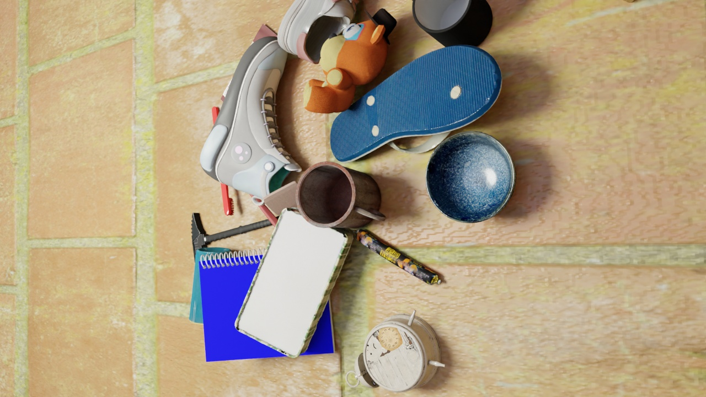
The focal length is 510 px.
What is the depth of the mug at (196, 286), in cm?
87.4
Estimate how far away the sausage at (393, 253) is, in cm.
72.9
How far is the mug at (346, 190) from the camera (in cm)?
71.8
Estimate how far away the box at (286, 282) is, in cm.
76.5
